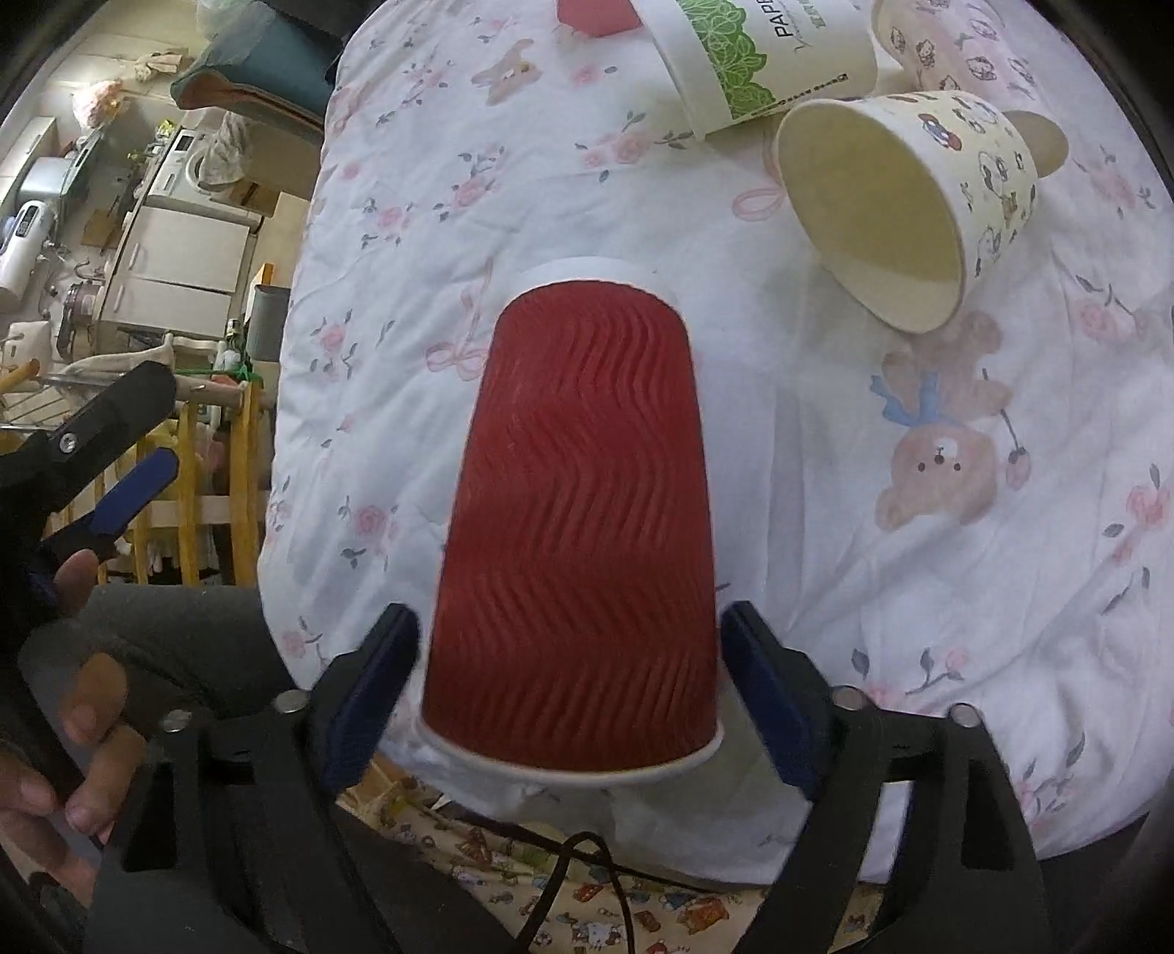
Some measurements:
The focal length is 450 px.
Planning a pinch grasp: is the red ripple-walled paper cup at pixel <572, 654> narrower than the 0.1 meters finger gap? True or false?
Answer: True
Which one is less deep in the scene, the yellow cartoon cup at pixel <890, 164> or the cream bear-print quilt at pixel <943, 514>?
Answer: The yellow cartoon cup
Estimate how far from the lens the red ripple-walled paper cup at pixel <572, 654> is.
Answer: 0.080 meters
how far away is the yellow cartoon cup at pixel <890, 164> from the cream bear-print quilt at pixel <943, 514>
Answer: 0.096 meters
